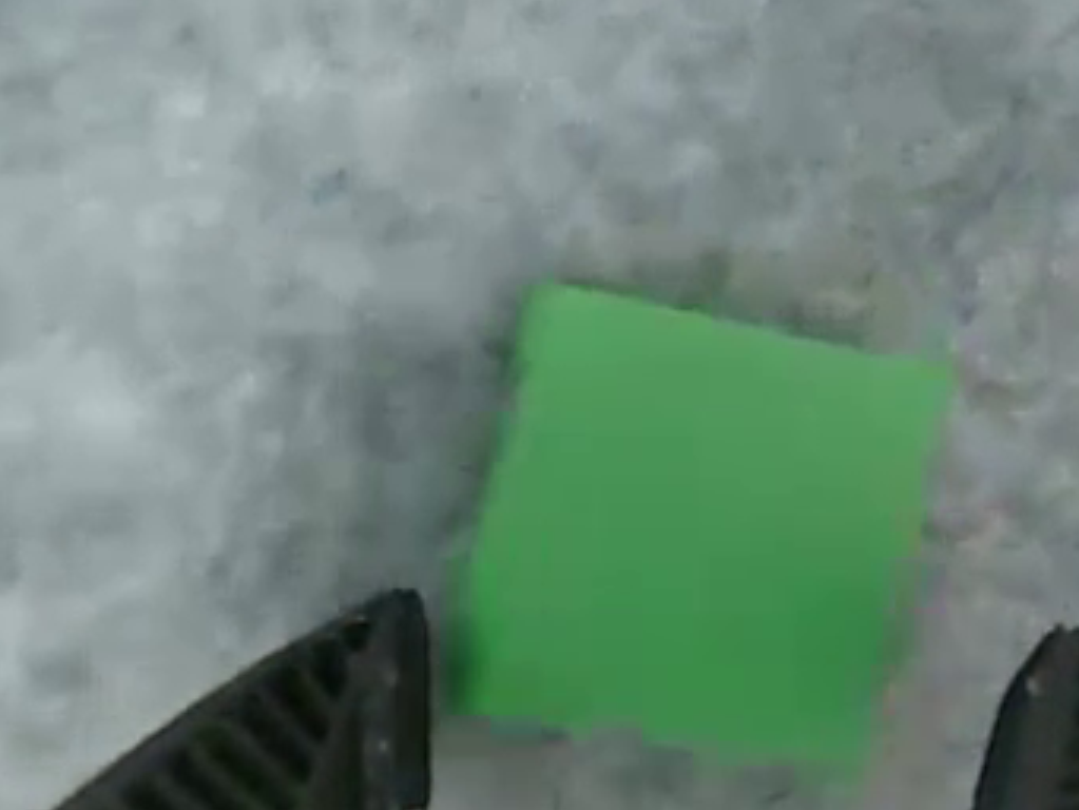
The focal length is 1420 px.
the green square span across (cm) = 3.8
